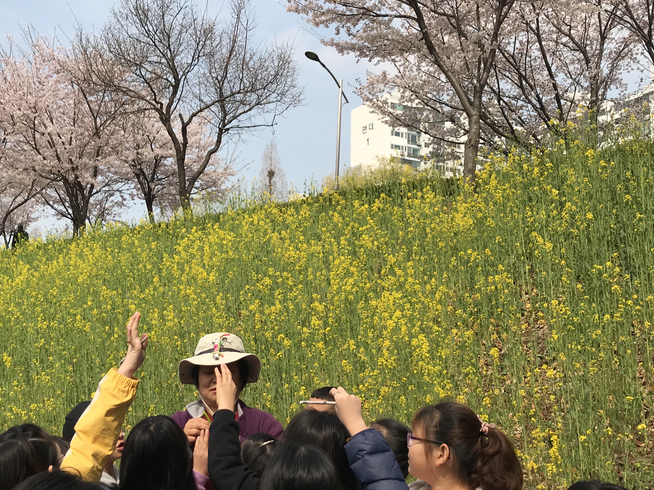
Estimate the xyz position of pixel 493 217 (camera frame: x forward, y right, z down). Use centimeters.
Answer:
(743, 182, -30)

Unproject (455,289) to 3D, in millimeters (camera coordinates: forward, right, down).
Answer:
(6429, 1235, 436)

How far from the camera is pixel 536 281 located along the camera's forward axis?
6096mm

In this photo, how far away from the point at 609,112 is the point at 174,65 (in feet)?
38.7

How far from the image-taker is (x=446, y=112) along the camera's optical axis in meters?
18.6

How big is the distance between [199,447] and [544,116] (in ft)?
57.2

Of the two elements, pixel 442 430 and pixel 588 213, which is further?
pixel 588 213

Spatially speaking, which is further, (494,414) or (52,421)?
(52,421)

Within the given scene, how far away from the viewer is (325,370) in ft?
18.4

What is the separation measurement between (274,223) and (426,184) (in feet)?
8.04

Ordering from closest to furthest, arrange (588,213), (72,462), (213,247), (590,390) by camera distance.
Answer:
(72,462) < (590,390) < (588,213) < (213,247)

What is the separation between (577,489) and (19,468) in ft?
5.83

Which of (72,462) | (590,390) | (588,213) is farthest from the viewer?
(588,213)

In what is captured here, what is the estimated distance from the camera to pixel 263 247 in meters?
9.11

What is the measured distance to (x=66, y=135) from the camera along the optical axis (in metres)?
21.8

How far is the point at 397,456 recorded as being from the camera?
243 cm

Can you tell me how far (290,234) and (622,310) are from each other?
17.1 ft

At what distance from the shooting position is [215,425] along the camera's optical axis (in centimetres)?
220

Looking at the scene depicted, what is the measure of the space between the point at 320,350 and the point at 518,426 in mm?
1940

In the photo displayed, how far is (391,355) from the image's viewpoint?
16.8ft

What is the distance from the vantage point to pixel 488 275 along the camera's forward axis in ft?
21.3

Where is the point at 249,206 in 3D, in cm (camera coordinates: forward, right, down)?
(1202, -141, -70)

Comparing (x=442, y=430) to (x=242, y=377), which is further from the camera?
(x=242, y=377)
